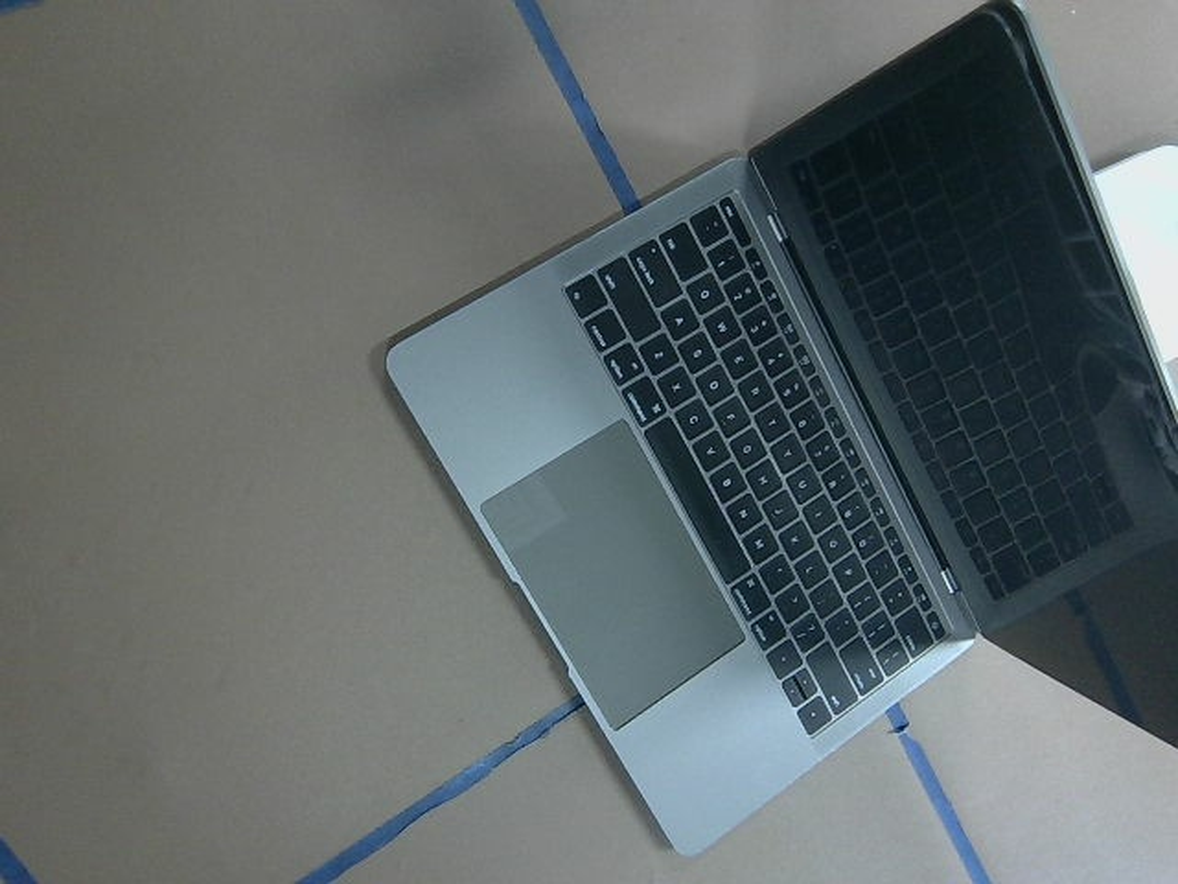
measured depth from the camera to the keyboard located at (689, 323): 43.8 cm
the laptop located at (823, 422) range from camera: 46.1 cm
